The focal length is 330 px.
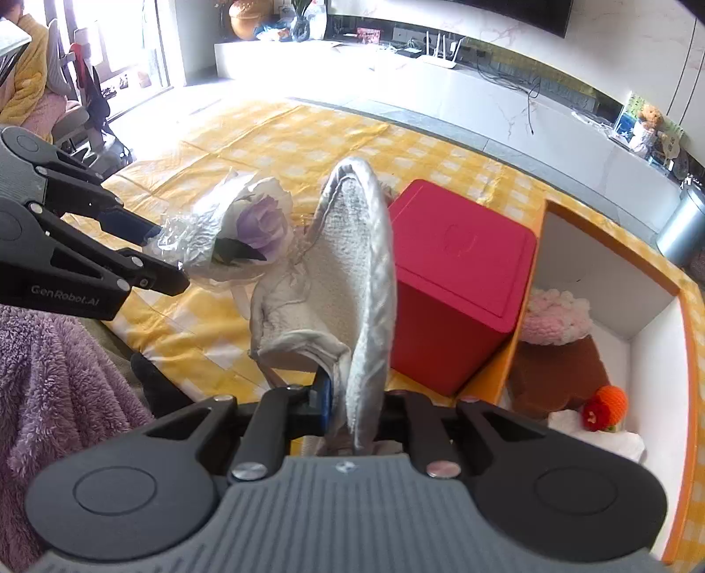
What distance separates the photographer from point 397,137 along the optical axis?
1.791 ft

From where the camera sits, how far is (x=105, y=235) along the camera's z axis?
380 mm

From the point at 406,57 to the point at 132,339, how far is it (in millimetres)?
1724

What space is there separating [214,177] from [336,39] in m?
1.807

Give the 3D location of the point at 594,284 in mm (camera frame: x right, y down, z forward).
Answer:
(280, -14, 297)

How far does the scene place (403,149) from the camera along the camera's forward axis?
20.36 inches

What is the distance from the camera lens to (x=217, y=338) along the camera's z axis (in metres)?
0.300

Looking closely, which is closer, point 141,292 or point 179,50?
point 141,292

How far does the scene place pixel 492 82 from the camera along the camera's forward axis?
1.241 m

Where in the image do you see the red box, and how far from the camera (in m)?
(458, 282), 0.204 m

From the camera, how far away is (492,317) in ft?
0.622

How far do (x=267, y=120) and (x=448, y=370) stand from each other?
580 millimetres

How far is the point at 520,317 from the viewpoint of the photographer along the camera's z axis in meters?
0.192

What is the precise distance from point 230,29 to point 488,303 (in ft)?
8.496

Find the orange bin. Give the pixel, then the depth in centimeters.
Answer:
(613,273), 27.4 centimeters

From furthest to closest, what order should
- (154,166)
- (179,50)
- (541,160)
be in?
(179,50), (541,160), (154,166)

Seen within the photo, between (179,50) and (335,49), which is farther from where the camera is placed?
(179,50)

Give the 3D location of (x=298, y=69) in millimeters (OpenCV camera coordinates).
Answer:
(-294, -1388, 1661)

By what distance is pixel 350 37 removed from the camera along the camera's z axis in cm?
159.4
